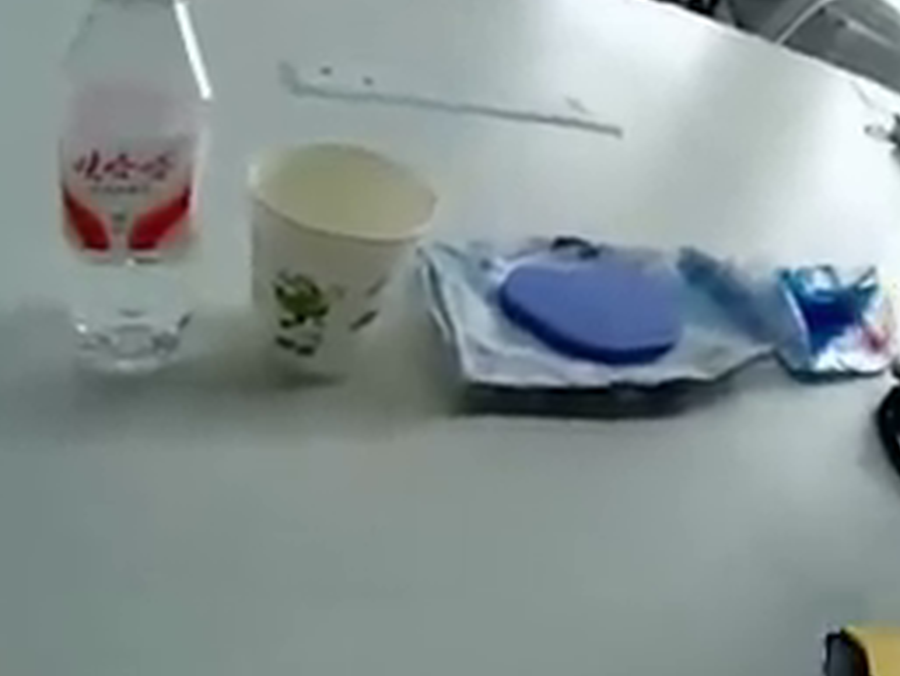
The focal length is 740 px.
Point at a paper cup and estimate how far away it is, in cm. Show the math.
Location: (344, 208)
Edges: (267, 332), (366, 147)
Size in pixels = sqrt((366 - 267)^2 + (332 - 147)^2) = 210 px
Actual size: about 8.8 cm
Distance = focal length * actual size / size in pixels = 740 * 8.8 / 210 = 31.0 cm
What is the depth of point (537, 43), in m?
0.759
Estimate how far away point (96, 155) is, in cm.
22.4
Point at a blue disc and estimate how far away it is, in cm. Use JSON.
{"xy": [593, 309], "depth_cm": 37.8}
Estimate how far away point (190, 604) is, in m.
0.227
